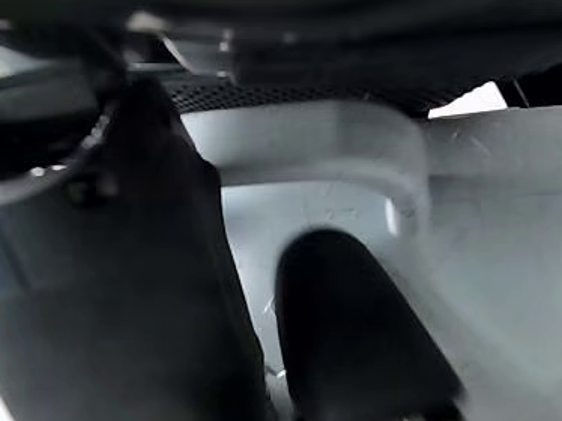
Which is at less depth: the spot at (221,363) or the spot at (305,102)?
spot at (221,363)
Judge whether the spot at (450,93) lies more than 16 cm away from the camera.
no
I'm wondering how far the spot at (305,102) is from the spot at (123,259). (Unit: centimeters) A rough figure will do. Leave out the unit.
4
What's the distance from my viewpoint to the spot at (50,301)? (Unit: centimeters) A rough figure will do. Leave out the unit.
5
